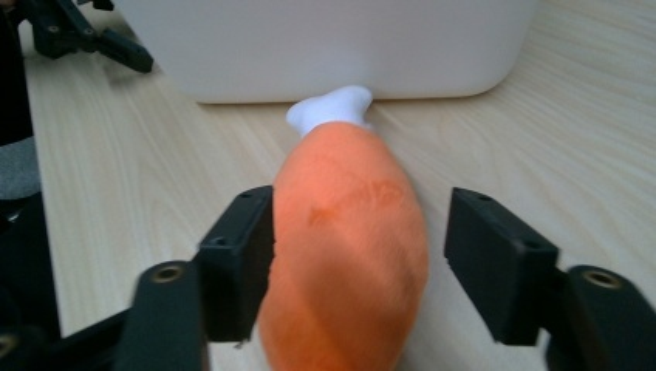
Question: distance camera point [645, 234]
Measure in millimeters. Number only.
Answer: 159

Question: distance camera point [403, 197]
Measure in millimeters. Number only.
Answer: 159

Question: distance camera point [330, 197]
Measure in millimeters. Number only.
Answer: 150

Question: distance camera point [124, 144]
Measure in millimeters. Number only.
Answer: 255

